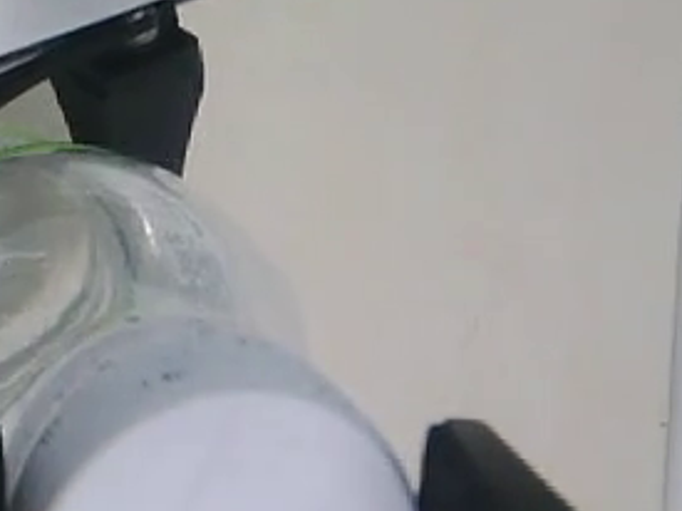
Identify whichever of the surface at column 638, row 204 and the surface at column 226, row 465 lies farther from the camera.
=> the surface at column 638, row 204
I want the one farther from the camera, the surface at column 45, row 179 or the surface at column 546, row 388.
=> the surface at column 546, row 388
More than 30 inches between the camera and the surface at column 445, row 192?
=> no
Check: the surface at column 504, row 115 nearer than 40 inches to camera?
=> yes
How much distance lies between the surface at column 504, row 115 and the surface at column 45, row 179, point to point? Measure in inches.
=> ~10.1 inches
